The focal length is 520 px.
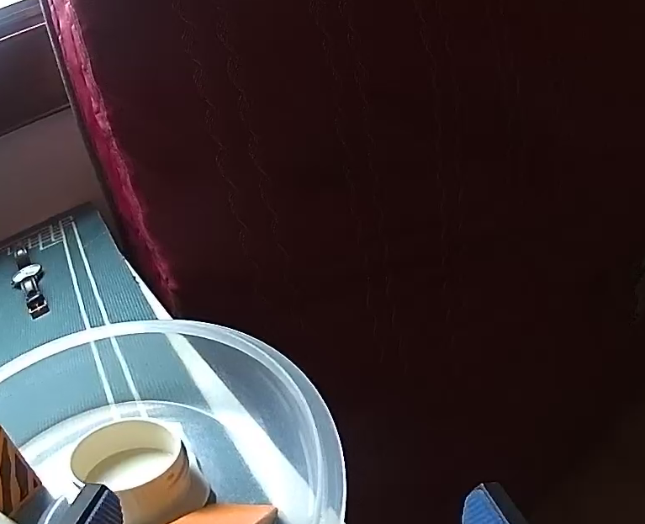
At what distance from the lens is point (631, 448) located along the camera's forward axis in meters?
0.847

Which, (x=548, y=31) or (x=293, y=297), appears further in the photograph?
(x=548, y=31)

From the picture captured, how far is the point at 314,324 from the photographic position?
45.9 centimetres

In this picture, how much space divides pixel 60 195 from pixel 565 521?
36.83 inches

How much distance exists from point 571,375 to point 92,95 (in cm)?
74.6

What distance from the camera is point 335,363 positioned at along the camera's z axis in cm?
48.1

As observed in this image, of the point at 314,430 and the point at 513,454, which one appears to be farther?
the point at 513,454

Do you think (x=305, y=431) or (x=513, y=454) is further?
(x=513, y=454)

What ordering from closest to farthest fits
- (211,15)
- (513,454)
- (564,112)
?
(211,15) < (564,112) < (513,454)

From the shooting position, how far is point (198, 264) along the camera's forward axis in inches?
15.78

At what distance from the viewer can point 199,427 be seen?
0.238m

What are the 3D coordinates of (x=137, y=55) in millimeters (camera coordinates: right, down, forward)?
(-128, -152, 335)

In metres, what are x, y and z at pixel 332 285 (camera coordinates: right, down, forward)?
(0.009, 0.021, 0.456)

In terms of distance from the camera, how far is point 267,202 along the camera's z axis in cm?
40.8

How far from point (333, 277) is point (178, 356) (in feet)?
0.696

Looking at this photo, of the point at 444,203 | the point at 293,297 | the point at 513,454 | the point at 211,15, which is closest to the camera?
the point at 211,15

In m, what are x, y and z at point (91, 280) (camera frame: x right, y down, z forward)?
(-0.191, 0.011, 0.401)

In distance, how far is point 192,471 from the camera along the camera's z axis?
196 millimetres

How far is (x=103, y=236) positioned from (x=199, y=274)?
14.2cm

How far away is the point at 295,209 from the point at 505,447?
511 millimetres

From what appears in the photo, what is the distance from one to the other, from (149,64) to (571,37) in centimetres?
46.7

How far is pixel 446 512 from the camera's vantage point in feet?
2.198

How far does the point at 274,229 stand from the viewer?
1.367 feet
